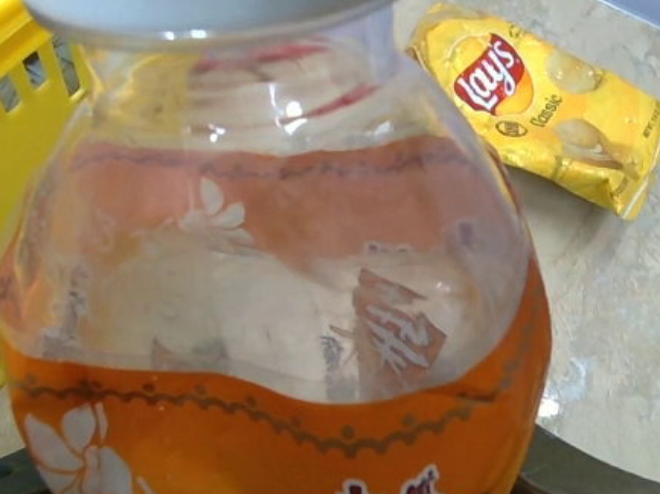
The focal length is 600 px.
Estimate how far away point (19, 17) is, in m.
0.206
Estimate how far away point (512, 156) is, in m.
0.439
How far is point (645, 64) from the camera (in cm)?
56.4
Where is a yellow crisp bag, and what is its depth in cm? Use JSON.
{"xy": [563, 119], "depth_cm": 48.4}
